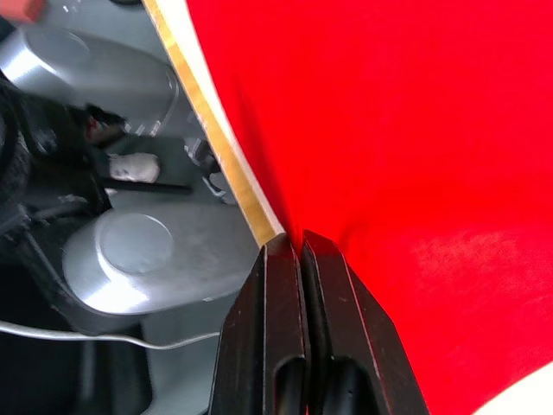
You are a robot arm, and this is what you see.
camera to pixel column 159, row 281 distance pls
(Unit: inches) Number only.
11.0
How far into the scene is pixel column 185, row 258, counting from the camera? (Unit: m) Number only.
0.298
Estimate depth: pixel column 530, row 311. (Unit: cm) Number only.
9.9
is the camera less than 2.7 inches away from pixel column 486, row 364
no
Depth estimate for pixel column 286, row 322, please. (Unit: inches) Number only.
2.4
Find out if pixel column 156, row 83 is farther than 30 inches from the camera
no
